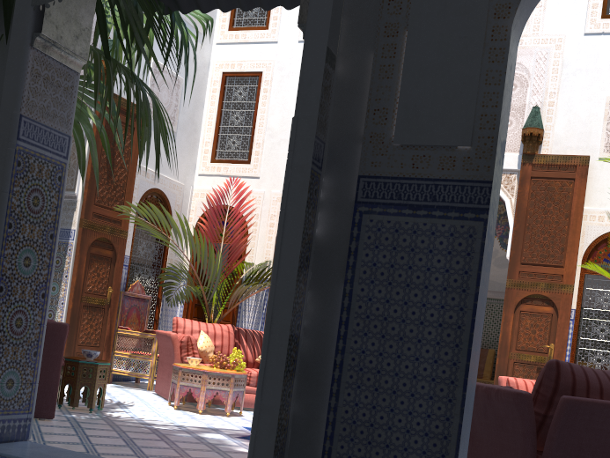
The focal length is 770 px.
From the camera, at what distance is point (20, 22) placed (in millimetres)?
2915

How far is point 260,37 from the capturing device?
833 centimetres

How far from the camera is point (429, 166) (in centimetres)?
253

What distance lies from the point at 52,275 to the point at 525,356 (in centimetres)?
475

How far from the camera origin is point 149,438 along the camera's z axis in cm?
398

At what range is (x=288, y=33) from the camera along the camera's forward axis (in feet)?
27.0

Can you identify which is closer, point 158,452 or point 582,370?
point 582,370

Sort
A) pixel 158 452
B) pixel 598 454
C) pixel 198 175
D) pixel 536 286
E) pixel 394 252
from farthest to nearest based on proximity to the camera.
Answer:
1. pixel 198 175
2. pixel 536 286
3. pixel 158 452
4. pixel 598 454
5. pixel 394 252

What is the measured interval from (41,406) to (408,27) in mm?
2805

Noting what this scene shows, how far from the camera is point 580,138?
690 cm

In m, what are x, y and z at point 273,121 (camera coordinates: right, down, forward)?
(-0.32, -1.09, 8.10)

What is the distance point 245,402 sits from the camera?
616cm

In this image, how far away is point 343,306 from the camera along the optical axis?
2548 mm

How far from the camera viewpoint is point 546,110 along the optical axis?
706 centimetres

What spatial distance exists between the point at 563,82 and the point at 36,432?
17.8ft

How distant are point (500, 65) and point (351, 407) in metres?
1.19

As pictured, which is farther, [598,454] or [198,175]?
[198,175]

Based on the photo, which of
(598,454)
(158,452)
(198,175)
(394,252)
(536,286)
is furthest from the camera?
(198,175)

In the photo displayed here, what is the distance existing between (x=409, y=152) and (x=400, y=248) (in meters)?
0.32

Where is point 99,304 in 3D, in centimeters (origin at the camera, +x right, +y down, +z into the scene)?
(-181, 67, 679)

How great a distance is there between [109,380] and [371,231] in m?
5.03

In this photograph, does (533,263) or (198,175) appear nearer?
(533,263)

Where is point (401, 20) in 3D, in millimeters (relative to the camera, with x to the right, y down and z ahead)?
(322, -684, 2656)
